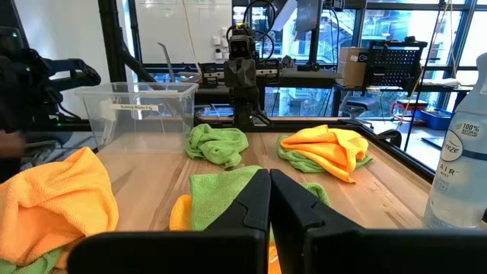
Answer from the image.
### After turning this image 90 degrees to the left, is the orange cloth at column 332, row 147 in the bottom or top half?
top

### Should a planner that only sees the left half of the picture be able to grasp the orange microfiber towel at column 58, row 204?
yes

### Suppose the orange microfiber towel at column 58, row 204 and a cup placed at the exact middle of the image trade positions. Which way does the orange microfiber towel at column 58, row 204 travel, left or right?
right

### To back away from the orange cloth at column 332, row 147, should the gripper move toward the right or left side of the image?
left

